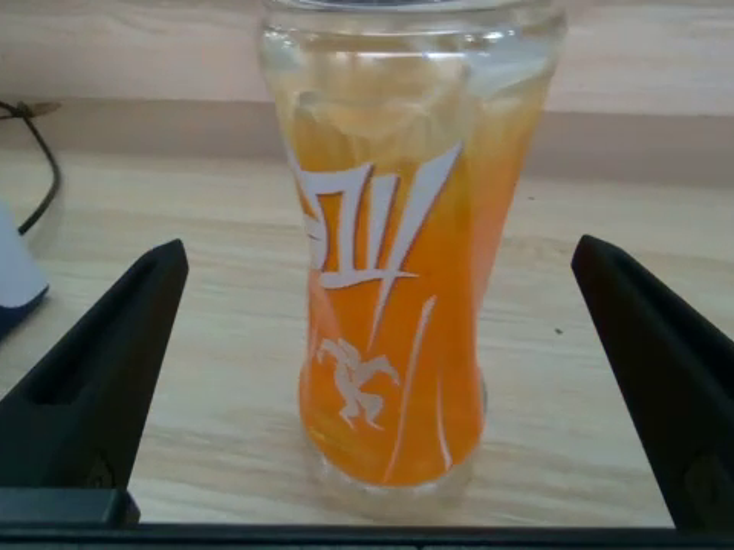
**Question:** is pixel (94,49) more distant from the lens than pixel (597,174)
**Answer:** Yes

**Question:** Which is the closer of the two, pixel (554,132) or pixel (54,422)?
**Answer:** Pixel (54,422)

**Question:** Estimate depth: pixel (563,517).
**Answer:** 16.5 cm

